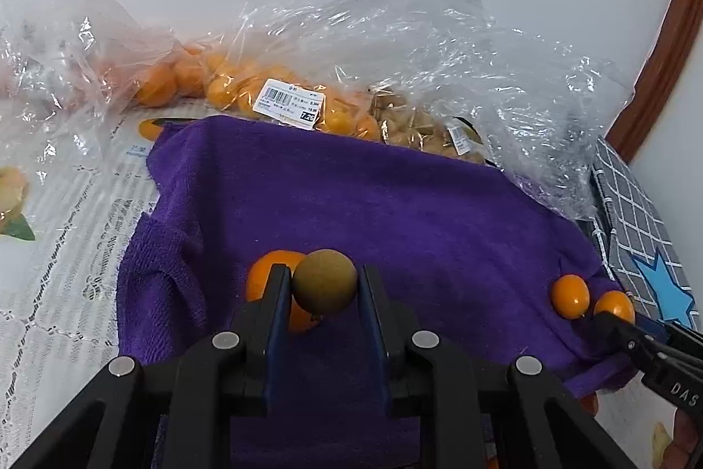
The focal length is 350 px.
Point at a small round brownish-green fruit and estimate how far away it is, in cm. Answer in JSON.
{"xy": [324, 282], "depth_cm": 11.2}
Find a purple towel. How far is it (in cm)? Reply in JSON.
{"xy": [458, 244], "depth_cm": 24.7}
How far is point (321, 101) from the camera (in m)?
0.304
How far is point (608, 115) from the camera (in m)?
0.493
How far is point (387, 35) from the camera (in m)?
0.339
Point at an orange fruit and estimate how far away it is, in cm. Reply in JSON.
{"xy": [570, 297], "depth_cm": 20.0}
